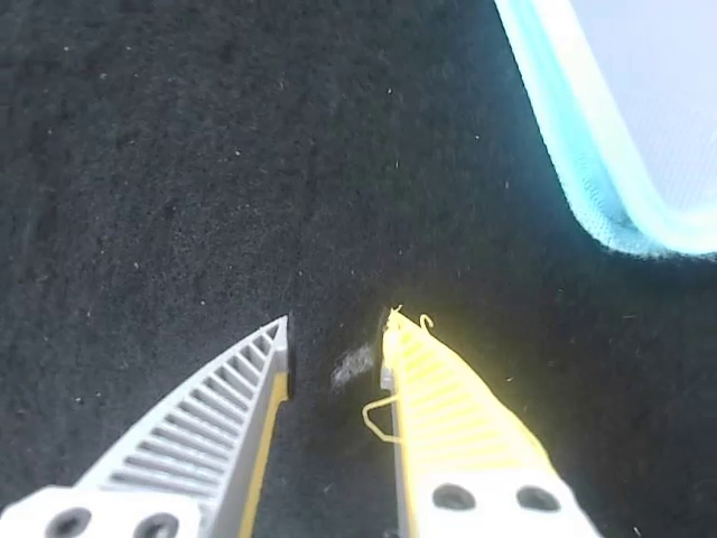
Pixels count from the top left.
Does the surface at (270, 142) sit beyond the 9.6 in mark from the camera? no
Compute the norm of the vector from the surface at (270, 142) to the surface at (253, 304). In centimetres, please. 5
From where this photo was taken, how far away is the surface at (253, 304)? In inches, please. 6
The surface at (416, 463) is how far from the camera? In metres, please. 0.08
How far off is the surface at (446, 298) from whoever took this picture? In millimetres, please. 161
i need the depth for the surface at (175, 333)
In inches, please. 6
